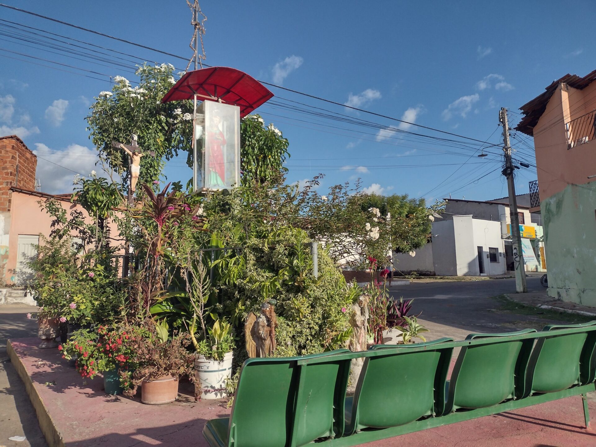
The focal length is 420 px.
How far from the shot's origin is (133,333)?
4.58 m

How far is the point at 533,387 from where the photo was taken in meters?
3.31

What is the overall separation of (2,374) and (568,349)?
25.1 feet

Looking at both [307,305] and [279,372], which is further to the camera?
[307,305]

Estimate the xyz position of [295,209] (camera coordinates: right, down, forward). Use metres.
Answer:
(-0.04, -0.21, 6.15)

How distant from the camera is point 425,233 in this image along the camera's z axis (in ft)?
28.6

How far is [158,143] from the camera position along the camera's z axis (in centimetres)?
973

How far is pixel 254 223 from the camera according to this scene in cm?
588

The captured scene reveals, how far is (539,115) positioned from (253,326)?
47.8 feet

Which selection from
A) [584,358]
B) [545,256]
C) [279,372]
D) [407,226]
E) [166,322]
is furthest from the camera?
[545,256]

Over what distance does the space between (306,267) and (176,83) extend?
17.7ft

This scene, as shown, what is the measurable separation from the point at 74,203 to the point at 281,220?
4667mm

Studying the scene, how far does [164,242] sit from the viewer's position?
523cm

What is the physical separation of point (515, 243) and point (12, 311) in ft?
64.2

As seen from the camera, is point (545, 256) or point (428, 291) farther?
point (428, 291)

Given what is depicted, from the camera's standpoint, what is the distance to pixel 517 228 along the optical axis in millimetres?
18234

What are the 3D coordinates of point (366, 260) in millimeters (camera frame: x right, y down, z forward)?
(1139, 612, 6977)

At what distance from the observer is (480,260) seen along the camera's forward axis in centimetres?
3422

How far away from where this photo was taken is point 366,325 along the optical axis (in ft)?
16.4

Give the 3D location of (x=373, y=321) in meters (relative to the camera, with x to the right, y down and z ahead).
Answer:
(1.13, 1.46, 6.25)

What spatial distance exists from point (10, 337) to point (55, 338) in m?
2.99

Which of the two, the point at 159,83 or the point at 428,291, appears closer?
the point at 159,83

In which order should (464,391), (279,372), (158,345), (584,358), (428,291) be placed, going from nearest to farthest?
(279,372) < (464,391) < (584,358) < (158,345) < (428,291)
